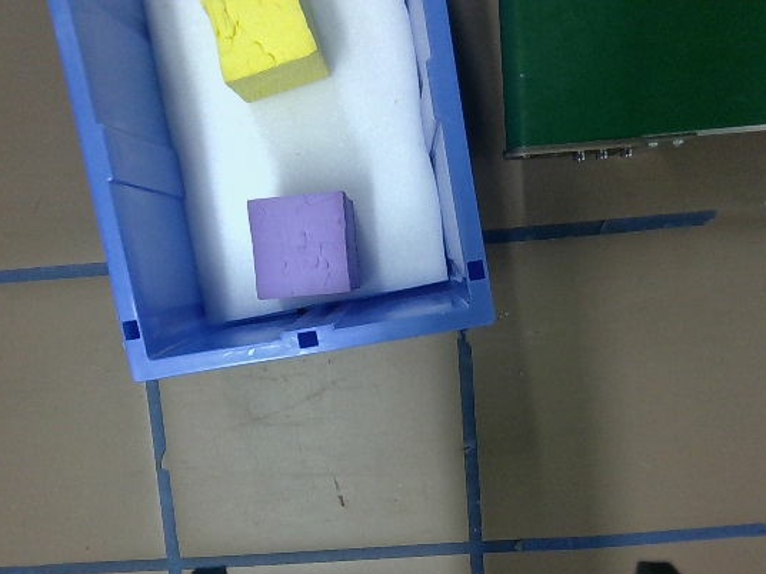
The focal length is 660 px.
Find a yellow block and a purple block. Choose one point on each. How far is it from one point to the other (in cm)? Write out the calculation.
Yellow block: pixel (272, 56), depth: about 38.6 cm
Purple block: pixel (303, 234), depth: about 39.6 cm
Gap across the image: about 10.4 cm
Depth gap = 39.6 - 38.6 = 1.0 cm
Total distance = sqrt(gap across the image^2 + depth gap^2) = sqrt(10.4^2 + 1.0^2) = 10.4 cm
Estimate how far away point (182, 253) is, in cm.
44.0
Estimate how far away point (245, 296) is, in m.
0.460
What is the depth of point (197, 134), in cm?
44.8
